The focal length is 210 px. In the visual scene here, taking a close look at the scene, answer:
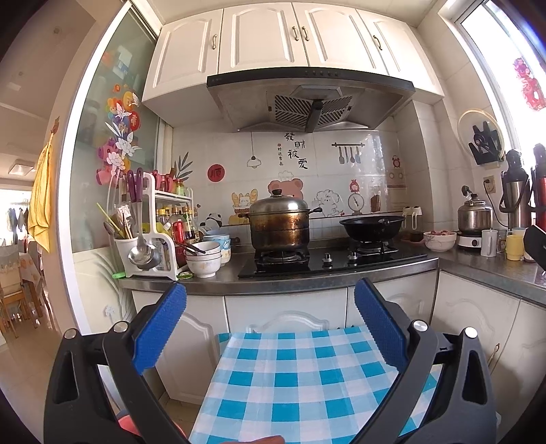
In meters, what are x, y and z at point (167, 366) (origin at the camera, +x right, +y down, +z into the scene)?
(-0.457, 0.639, 0.685)

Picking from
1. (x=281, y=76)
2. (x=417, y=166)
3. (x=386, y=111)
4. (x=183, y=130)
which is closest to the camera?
(x=281, y=76)

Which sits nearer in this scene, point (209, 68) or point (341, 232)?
point (209, 68)

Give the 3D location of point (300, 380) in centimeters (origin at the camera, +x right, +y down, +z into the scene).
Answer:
(7.5, 38.9, 40.6)

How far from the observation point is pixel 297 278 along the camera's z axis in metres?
0.630

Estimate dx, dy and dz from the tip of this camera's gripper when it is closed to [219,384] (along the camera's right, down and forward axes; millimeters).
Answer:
(-124, 363, 262)

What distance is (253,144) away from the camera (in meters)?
1.164

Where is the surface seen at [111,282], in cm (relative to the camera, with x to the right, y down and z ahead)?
(-64.9, 24.5, 64.9)

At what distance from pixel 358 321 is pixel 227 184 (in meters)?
0.967

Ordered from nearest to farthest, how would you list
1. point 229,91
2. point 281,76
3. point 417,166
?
point 281,76 < point 229,91 < point 417,166

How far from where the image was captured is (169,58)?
76.2 cm

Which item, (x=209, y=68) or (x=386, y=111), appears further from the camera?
(x=386, y=111)

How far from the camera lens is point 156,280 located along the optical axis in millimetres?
654

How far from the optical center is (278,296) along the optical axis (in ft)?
2.140

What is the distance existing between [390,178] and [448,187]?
0.389 metres

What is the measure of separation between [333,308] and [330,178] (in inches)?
29.74

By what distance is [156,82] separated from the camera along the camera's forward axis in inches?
30.44

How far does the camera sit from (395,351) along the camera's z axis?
0.202 feet

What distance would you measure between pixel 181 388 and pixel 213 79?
1351 mm

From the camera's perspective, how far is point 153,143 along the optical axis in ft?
3.372

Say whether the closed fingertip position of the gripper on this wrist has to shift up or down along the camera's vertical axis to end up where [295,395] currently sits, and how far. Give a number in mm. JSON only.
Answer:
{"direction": "down", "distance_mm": 356}

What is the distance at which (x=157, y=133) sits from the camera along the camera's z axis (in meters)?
1.058

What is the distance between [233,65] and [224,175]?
24.56 inches

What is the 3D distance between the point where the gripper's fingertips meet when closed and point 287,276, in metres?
0.541

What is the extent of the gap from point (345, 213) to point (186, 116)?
110.0 cm

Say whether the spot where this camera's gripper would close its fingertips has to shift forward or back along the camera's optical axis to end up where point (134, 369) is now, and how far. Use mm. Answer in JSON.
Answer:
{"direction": "back", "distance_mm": 86}

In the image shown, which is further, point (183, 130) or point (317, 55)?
point (183, 130)
